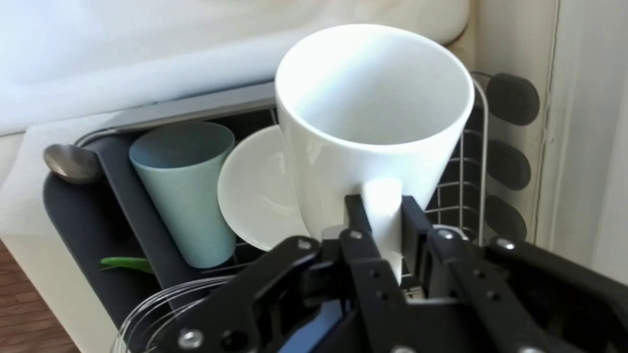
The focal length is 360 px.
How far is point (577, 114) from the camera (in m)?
0.313
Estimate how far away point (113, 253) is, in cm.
31.2
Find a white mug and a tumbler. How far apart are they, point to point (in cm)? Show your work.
White mug: pixel (333, 167), depth ≈ 15.8 cm
Tumbler: pixel (189, 196), depth ≈ 30.6 cm
Difference in the image plane ≈ 11.7 cm
Depth difference = 30.6 − 15.8 = 14.8 cm
Straight-line distance = √(difference in the image plane² + depth difference²) = √(11.7² + 14.8²) = 18.9 cm
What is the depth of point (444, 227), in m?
0.134
